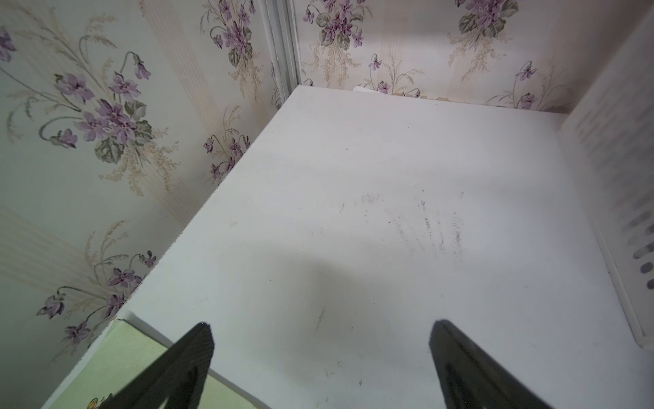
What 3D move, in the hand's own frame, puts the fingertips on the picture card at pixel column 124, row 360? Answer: 0.166 meters left, then 0.109 meters down, then 0.053 meters forward
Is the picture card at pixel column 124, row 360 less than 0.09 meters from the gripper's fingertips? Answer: no
